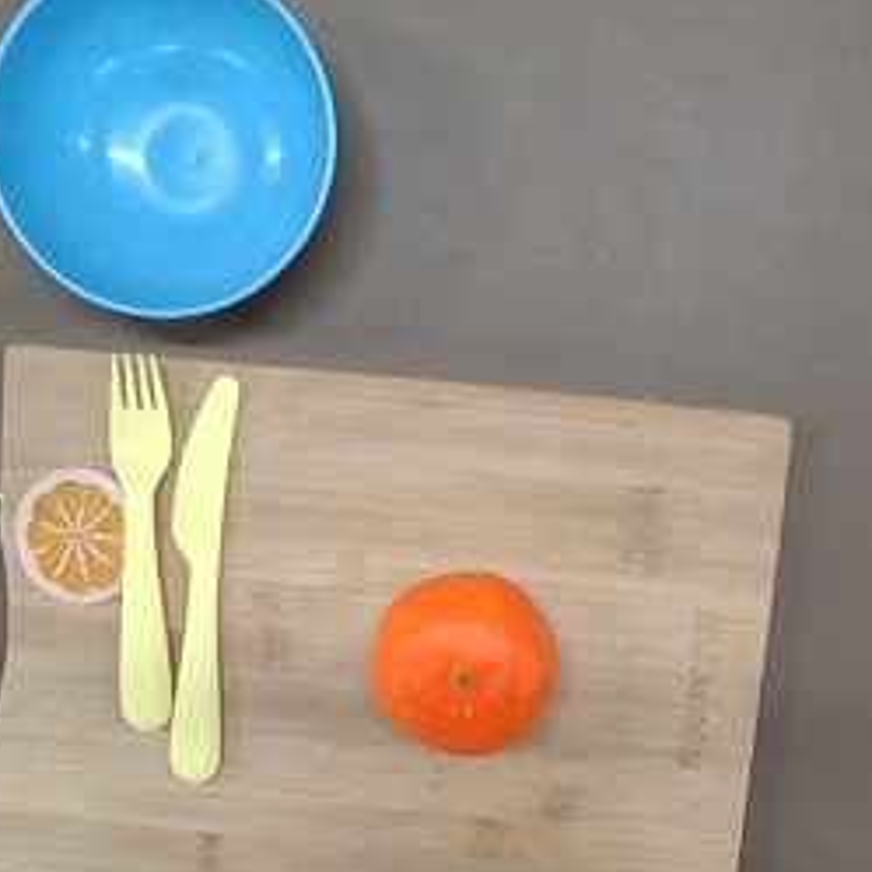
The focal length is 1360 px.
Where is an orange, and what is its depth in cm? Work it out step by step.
Position in the image: (471, 656)
Edges: (372, 663), (555, 663)
Size in the image = 555 − 372 = 183 px
True size ≈ 7.1 cm
Depth = focal length × true size ÷ size in the image = 1360 × 7.1 ÷ 183 = 52.8 cm
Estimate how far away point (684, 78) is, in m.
0.55
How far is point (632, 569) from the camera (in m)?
0.57
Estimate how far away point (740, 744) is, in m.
0.58
